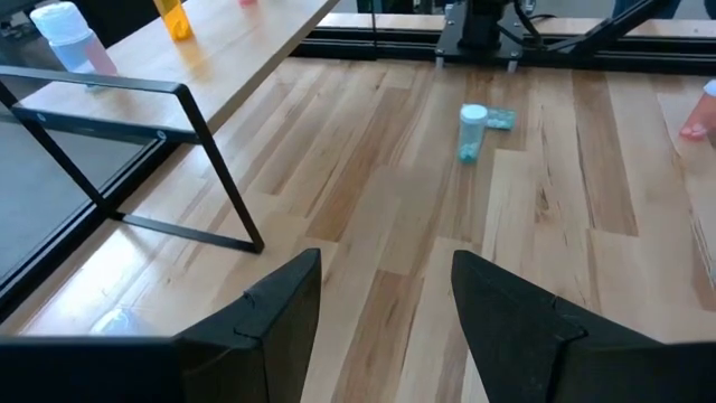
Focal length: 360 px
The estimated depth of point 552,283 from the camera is 30 centimeters.
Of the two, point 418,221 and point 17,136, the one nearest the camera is point 418,221.
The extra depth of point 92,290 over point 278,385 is 28 centimeters.
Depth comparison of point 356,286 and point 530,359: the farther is point 356,286.
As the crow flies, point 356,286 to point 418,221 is 9 centimeters.
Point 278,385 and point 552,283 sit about 30 centimeters from each other.
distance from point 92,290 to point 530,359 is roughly 41 centimeters
